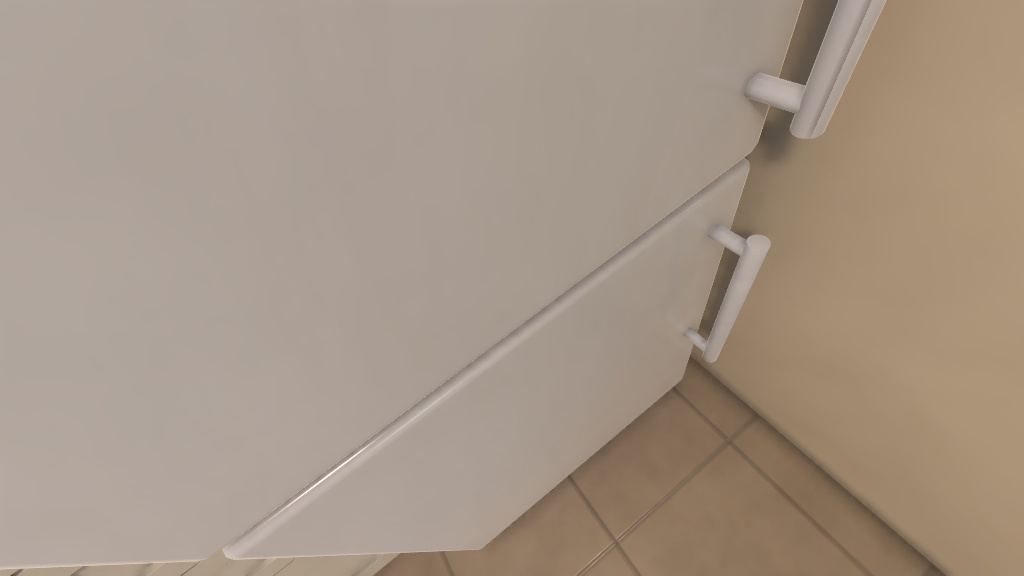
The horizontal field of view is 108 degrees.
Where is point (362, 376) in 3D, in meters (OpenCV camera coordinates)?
(-0.100, 0.059, 0.249)

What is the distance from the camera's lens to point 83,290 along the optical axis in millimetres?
136

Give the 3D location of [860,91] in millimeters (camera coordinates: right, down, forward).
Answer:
(313, -176, 335)

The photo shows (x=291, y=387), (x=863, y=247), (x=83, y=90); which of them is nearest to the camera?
(x=83, y=90)

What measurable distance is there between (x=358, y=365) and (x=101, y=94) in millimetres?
170

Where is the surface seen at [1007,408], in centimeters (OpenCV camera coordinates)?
(52.3, 12.7, 39.4)

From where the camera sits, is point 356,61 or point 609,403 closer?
point 356,61

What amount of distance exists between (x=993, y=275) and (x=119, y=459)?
0.654 meters

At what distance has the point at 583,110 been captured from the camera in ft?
0.705

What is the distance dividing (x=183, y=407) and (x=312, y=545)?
0.827ft

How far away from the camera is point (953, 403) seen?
0.441 metres

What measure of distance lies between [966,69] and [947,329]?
27.0cm

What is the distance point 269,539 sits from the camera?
0.309 metres

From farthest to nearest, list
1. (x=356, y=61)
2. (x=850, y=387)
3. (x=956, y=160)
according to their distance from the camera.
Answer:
(x=850, y=387) > (x=956, y=160) > (x=356, y=61)

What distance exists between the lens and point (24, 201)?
0.376 feet

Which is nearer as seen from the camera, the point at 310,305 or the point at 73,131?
the point at 73,131

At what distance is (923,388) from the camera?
46.2 centimetres

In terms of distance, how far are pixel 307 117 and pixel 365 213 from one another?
0.048m

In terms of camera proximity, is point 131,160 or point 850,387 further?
point 850,387

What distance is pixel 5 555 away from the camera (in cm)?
18.4

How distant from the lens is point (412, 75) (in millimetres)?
153

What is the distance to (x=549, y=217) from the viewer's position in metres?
0.256

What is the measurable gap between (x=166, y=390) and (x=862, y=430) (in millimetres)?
855
